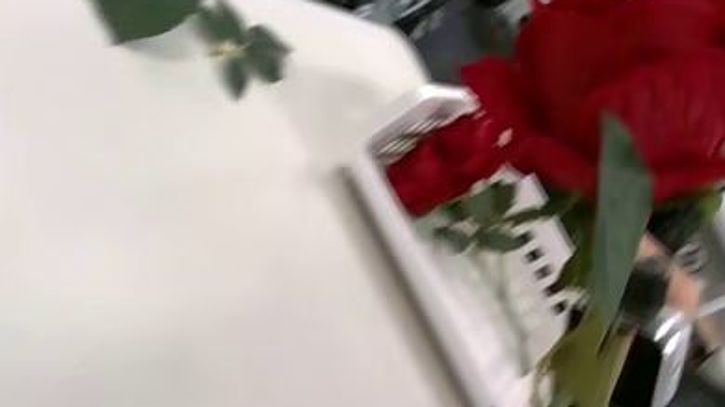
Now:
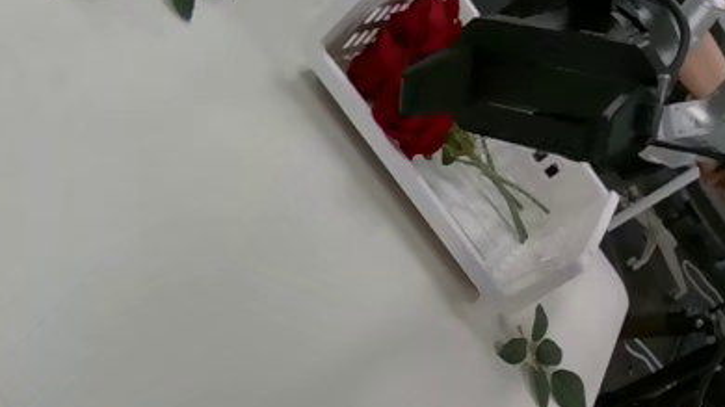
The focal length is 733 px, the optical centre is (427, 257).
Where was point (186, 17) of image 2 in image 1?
[239, 96]
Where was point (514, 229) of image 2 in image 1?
[518, 361]
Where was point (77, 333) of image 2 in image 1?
out of view
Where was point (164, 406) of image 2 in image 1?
out of view
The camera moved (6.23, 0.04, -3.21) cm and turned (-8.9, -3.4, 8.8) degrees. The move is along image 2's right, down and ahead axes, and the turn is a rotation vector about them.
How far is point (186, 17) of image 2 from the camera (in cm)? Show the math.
In image 1: (239, 96)
Lens distortion: small
Without the rotation = (239, 96) rotated by (8.9, 3.4, -8.8) degrees = (246, 4)
Shift in x = 246 - 186 = 60 px
Pixels from centre = 246 - 427 = -181 px
Depth = (focal length * move right - pixels from centre * move ahead) / shift = (733 * 6.23 - (-181) * (-3.21)) / 60 = (4566.59 - 581.01) / 60 = 3985.58 / 60 = 66.4 cm
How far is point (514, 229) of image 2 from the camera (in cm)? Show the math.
In image 1: (518, 361)
Lens distortion: small
Without the rotation = (518, 361) rotated by (8.9, 3.4, -8.8) degrees = (568, 229)
Shift in x = 568 - 514 = 54 px
Pixels from centre = 568 - 427 = 141 px
Depth = (focal length * move right - pixels from centre * move ahead) / shift = (733 * 6.23 - 141 * (-3.21)) / 54 = (4566.59 - (-452.61)) / 54 = 5019.2 / 54 = 92.9 cm
